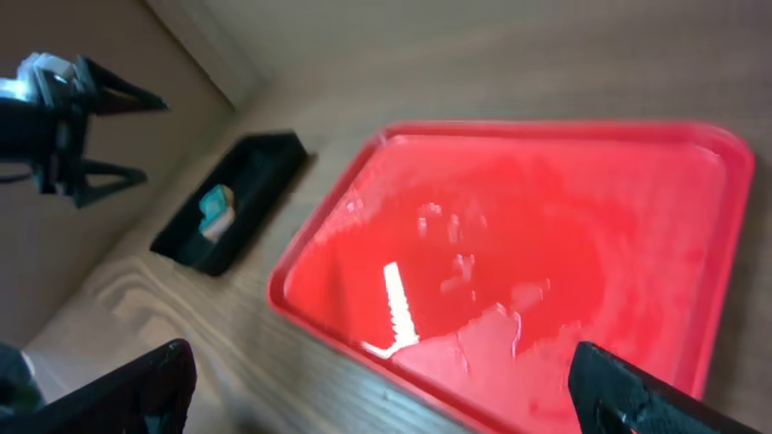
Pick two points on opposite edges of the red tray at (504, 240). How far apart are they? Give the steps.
Physical span ≈ 42.0 cm
Opposite edges: (272, 277), (726, 277)
Apparent span = 726 - 272 = 454 px
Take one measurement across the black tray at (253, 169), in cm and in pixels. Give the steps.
Physical span ≈ 26.9 cm
Opposite edges: (182, 263), (291, 133)
Apparent span = √((291 - 182)² + (263 - 133)²) = 170 px
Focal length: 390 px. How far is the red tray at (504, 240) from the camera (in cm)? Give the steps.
Depth = focal length × physical span / apparent span = 390 × 42.0 / 454 = 36.1 cm
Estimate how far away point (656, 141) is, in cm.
34.4
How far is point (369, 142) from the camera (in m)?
0.554
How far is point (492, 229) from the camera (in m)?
0.375
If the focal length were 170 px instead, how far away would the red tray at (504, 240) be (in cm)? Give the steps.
Depth = focal length × physical span / apparent span = 170 × 42.0 / 454 = 15.7 cm
